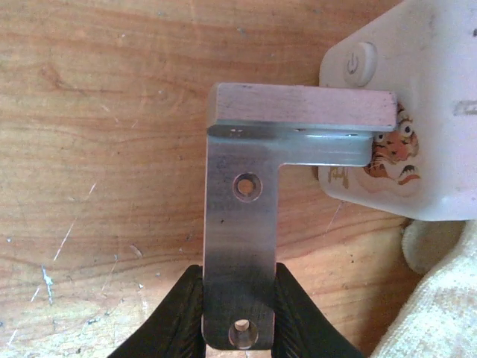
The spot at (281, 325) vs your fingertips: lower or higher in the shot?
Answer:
lower
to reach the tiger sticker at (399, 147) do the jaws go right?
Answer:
yes
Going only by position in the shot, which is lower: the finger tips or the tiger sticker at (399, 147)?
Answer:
the finger tips
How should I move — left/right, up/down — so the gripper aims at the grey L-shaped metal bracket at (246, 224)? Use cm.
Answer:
right 0.2 cm and up 2.6 cm
